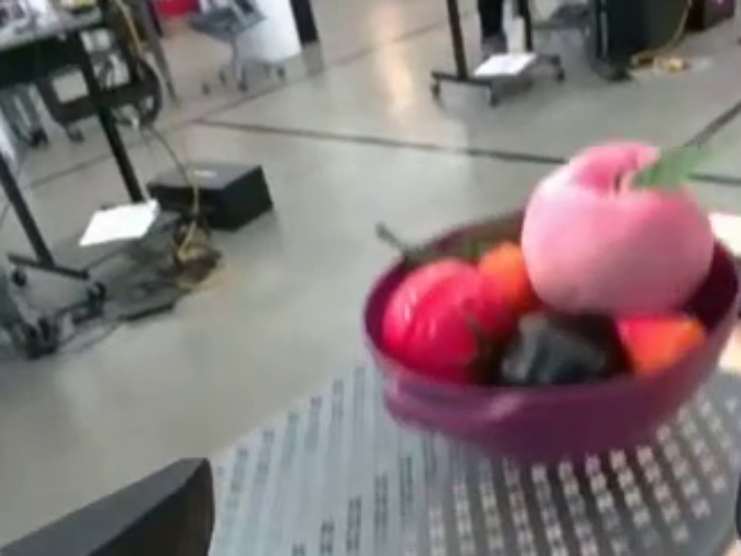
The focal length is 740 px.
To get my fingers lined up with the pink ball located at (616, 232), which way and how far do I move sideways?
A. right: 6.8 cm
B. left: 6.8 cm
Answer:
A
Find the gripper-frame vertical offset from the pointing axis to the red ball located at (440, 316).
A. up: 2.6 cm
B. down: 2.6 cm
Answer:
B
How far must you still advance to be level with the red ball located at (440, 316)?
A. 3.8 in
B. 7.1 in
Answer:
B
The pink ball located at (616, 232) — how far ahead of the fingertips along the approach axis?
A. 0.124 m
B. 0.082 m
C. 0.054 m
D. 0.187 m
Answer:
D
